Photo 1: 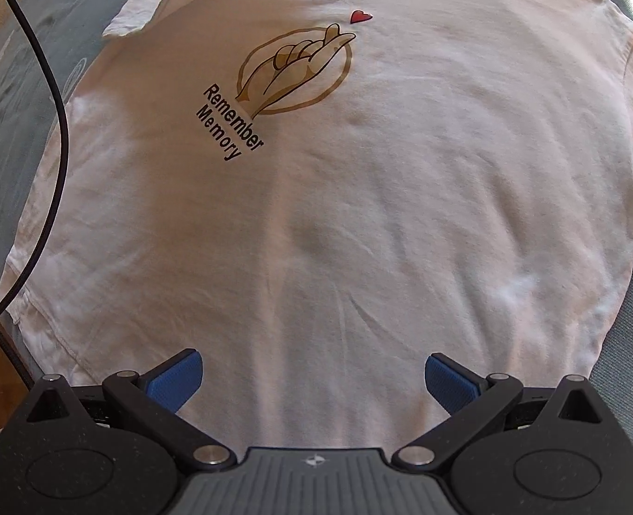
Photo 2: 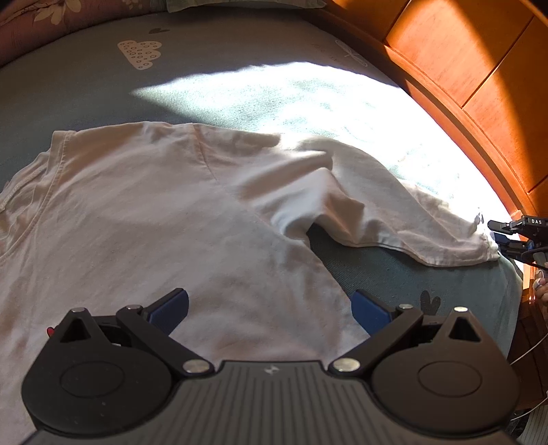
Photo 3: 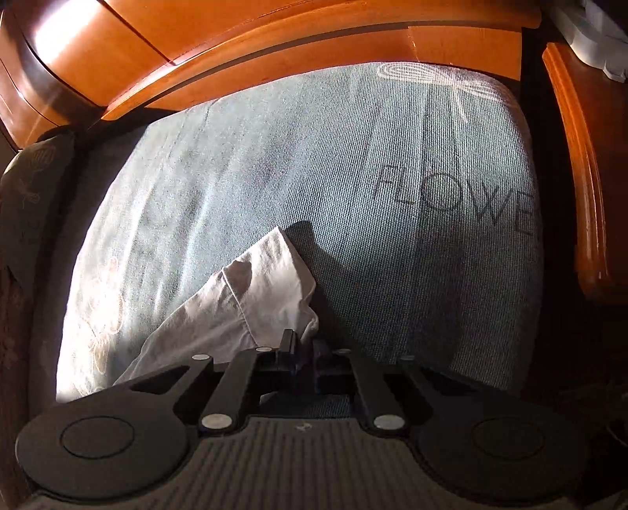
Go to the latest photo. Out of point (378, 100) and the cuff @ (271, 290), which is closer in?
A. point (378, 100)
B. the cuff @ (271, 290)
B
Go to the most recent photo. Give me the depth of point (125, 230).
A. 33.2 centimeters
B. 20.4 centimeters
A
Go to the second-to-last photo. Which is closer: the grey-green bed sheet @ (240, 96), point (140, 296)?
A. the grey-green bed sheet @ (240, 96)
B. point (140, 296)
B
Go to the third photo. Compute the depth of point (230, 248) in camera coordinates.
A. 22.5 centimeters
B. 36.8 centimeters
A
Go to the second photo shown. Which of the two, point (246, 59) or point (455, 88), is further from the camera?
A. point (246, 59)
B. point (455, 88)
B
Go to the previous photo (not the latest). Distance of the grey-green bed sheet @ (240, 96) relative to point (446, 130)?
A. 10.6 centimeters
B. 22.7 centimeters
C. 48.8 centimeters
C
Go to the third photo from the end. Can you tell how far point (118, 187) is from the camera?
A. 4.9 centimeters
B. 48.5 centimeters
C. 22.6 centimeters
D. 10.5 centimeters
C
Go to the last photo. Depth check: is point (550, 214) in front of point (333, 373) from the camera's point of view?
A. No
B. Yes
A
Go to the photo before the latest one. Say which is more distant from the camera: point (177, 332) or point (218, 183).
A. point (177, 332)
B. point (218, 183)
B
